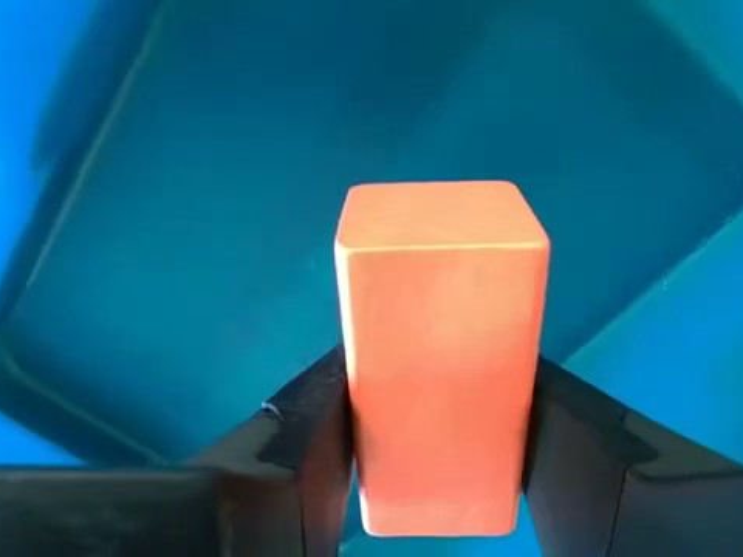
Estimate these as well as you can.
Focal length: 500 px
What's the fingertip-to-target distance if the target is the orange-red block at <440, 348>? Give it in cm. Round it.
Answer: About 3 cm straight-line.
